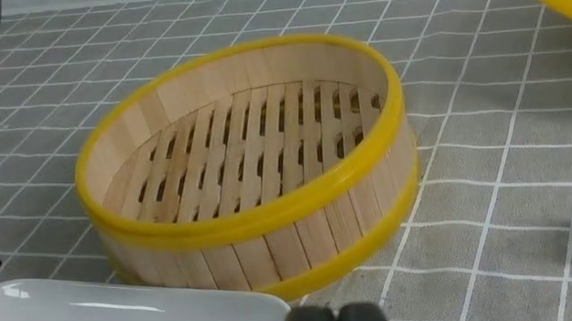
Query: Please tell me the depth of point (483, 12) as seen from the camera.
Result: 0.748 m.
Query: Please tell me the depth of point (200, 309) as seen from the camera.
Result: 0.495 m.
Query: Please tell me the depth of point (143, 178) as seen from the camera.
Result: 0.590 m.
